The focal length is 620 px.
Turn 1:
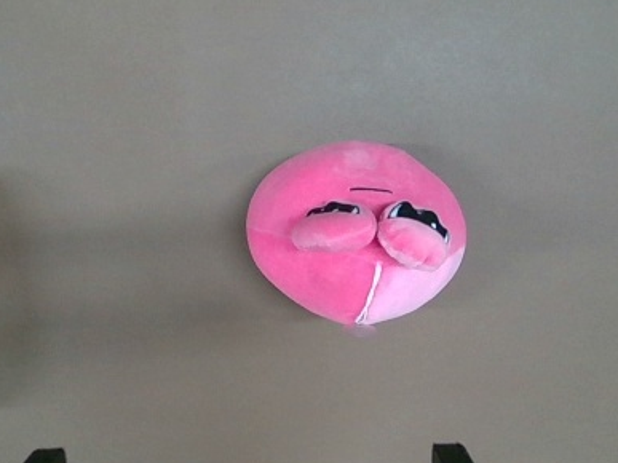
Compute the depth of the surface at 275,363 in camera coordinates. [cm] 64.1
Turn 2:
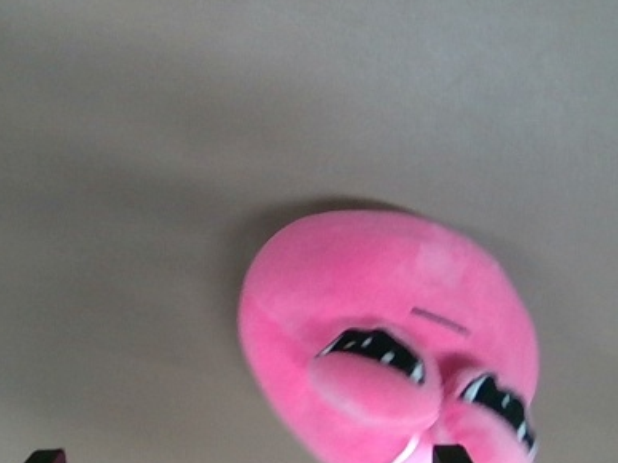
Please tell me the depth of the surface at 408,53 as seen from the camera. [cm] 40.4
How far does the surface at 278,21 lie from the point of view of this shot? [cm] 40.2
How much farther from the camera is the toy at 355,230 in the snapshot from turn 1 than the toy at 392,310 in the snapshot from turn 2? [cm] 11.3
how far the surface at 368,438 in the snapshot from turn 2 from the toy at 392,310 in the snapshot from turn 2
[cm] 6.6
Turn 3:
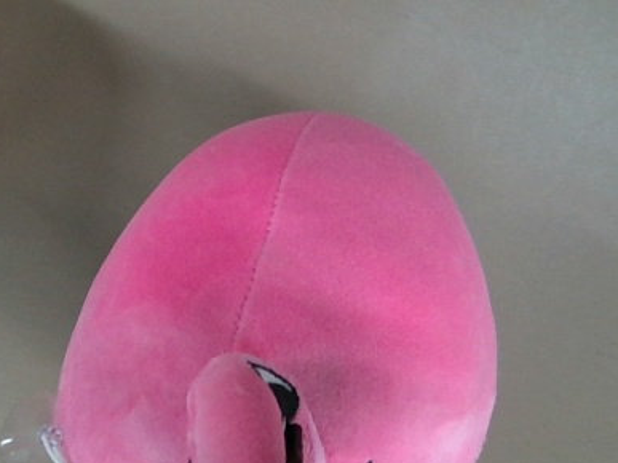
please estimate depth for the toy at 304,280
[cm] 18.4
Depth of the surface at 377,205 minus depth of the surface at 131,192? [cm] -29.1
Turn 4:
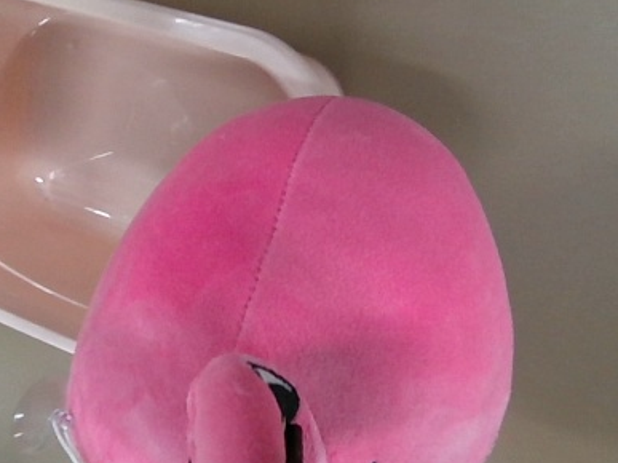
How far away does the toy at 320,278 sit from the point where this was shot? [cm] 17.8
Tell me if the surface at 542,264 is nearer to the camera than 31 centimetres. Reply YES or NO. NO.
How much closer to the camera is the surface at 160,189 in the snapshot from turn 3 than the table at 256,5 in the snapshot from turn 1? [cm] 37.4
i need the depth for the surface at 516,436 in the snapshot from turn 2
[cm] 28.9
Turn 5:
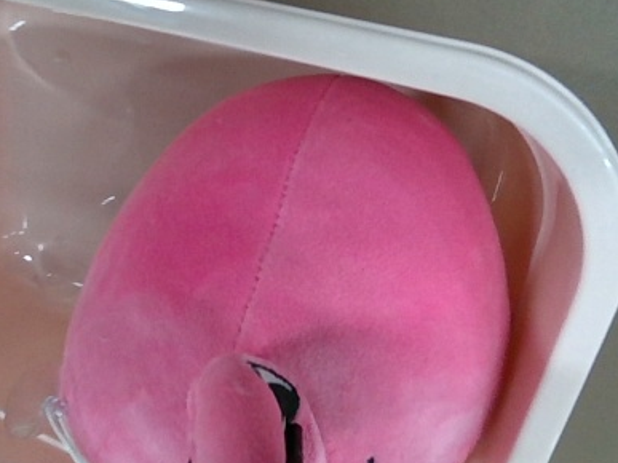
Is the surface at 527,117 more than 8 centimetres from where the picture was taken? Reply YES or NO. YES.
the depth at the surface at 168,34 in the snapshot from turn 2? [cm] 40.7
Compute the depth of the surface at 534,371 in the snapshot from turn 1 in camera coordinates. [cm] 64.1
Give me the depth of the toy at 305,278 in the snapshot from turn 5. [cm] 17.7
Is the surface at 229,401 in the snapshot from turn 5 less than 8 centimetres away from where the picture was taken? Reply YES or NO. NO.
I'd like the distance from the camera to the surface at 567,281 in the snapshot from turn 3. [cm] 44.7
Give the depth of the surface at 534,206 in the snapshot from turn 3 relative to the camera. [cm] 43.9
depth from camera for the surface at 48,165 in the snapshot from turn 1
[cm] 60.9
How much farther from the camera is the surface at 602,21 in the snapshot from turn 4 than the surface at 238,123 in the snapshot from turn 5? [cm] 17.9
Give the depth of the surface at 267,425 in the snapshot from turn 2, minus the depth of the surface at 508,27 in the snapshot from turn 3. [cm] 6.5
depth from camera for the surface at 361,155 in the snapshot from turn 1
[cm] 51.4
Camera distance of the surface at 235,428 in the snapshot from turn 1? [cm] 65.3
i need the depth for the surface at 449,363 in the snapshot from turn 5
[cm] 18.5
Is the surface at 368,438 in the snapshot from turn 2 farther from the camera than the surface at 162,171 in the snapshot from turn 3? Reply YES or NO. NO.
